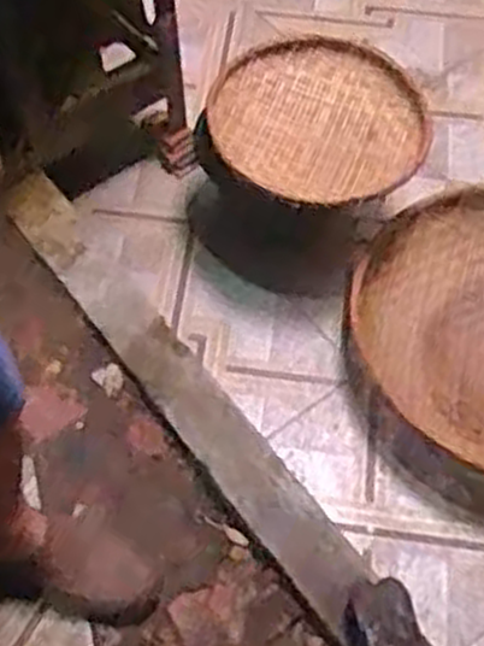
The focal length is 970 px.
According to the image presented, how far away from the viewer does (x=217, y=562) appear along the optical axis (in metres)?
1.314

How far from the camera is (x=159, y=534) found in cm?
133.1

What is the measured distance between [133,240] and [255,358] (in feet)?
1.068

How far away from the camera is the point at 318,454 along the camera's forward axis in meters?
1.540

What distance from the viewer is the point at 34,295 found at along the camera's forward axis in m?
1.490

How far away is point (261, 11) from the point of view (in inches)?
79.26

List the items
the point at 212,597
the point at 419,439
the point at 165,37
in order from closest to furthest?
1. the point at 212,597
2. the point at 419,439
3. the point at 165,37

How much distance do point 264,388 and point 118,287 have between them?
0.949ft

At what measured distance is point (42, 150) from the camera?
1600 millimetres

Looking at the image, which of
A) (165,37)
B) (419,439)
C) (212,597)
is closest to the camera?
(212,597)

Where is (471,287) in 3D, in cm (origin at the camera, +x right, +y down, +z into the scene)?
(40.2, -6.4, 171.2)

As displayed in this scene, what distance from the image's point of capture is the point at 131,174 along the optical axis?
1786 mm

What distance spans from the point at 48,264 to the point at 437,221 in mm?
707

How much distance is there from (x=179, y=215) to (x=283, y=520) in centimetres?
66.6

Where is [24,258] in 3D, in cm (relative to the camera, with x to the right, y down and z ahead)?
(-34.1, -10.1, 150.8)

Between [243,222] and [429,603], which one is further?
[243,222]

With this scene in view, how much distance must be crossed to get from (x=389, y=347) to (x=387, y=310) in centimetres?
7.0

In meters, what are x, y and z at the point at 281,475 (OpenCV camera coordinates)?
(0.053, 0.206, 1.351)

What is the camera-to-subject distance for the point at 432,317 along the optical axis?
1684mm

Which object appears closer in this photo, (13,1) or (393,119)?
(13,1)

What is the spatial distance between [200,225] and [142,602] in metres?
0.719

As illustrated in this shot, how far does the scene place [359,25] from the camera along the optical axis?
202.7 cm

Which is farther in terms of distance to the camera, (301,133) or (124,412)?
(301,133)
